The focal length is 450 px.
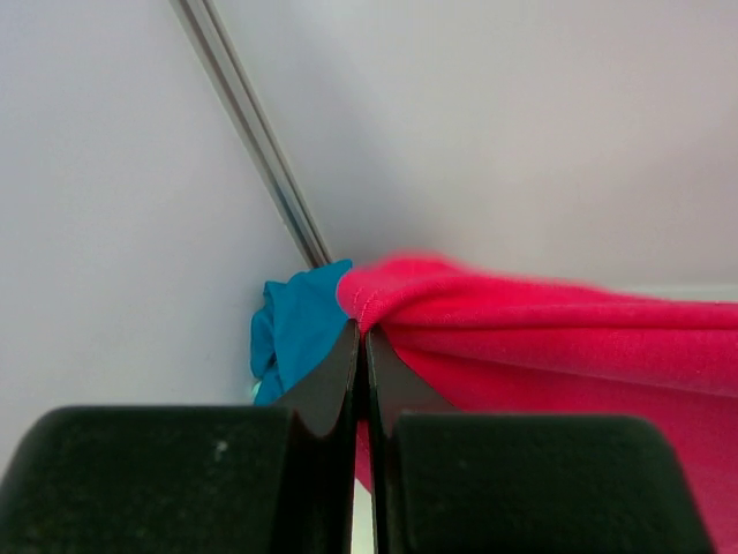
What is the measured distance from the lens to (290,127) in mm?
559

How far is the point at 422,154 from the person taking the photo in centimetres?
55.0

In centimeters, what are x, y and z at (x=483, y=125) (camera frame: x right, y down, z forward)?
(12.7, -17.3, 50.6)

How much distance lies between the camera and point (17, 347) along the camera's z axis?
0.990 ft

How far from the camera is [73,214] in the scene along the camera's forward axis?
0.342m

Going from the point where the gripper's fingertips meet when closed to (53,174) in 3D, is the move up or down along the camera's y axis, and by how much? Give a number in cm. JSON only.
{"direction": "up", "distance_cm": 9.5}

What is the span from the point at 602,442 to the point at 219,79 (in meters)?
0.557

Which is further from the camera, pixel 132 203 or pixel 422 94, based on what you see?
pixel 422 94

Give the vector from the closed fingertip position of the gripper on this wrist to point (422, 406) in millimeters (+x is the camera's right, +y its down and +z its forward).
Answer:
(13, 5, -68)

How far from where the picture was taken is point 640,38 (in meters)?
0.412

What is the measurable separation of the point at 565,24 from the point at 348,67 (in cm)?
21.7

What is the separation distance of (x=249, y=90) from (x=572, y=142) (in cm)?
37.3

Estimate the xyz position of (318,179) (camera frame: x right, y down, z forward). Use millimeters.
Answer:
(-69, -135, 612)

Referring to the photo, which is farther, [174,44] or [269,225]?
[269,225]

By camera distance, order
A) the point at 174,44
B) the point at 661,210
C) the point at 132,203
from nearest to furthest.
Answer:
1. the point at 132,203
2. the point at 174,44
3. the point at 661,210

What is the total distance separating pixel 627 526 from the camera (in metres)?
0.029

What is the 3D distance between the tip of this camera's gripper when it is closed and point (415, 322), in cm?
1.9

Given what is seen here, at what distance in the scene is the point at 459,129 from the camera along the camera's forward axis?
0.515 m

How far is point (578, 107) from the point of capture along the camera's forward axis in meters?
0.470

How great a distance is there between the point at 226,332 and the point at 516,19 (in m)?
0.439

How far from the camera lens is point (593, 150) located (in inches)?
19.73

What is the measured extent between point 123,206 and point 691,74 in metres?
0.535

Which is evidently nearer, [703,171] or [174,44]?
[174,44]

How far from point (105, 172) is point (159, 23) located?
16.9 cm

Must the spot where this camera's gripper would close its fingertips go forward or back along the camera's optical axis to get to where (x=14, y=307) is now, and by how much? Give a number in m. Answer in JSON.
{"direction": "forward", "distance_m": 0.151}

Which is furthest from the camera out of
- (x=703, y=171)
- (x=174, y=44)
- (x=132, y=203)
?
(x=703, y=171)

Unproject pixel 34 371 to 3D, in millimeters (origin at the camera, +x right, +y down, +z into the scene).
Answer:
(-234, 64, 311)
